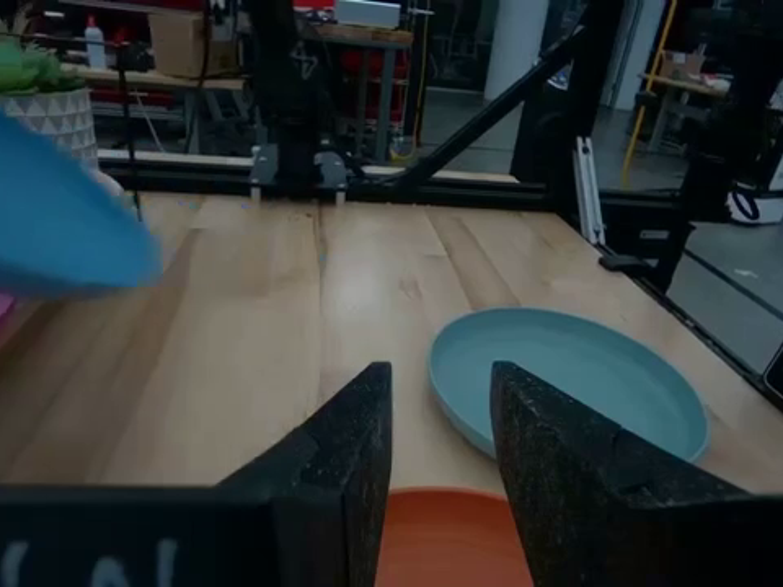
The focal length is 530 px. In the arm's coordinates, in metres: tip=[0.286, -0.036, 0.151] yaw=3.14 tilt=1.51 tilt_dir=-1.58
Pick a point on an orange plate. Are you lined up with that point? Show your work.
Orange plate: at (451, 547)
Going straight down, the gripper lands: below the picture
Gap right in the picture ≈ 0.028 m
Gap up in the picture ≈ 0.087 m
Picture right, in the arm's axes = (cos(yaw), sin(yaw)) = (cos(3.14), sin(3.14)) = (-1.000, 0.002)
Picture up, in the arm's axes = (-sin(yaw), cos(yaw)) = (-0.002, -1.000)
Move = gap right · picture right + gap up · picture up = 0.028 · (-1.000, 0.002) + 0.087 · (-0.002, -1.000) = (-0.028, -0.087) m
Target = tip + move = (0.286, -0.036) + (-0.028, -0.087) = (0.258, -0.123) m
Distance to move = √((-0.028)² + (-0.087)²) = 0.091 m
Lined up (within 0.02 m)? 0.091 ≥ 0.02, so no
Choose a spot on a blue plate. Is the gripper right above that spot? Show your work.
Blue plate: at (596, 364)
Going straight down, the gripper lands: below the picture
Gap right in the picture ≈ 0.156 m
Gap up in the picture ≈ 0.264 m
Picture right, in the arm's axes = (cos(yaw), sin(yaw)) = (cos(3.14), sin(3.14)) = (-1.000, 0.002)
Picture up, in the arm's axes = (-sin(yaw), cos(yaw)) = (-0.002, -1.000)
Move = gap right · picture right + gap up · picture up = 0.156 · (-1.000, 0.002) + 0.264 · (-0.002, -1.000) = (-0.157, -0.264) m
Target = tip + move = (0.286, -0.036) + (-0.157, -0.264) = (0.129, -0.300) m
Distance to move = √((-0.157)² + (-0.264)²) = 0.307 m
Lined up (within 0.02 m)? 0.307 ≥ 0.02, so no
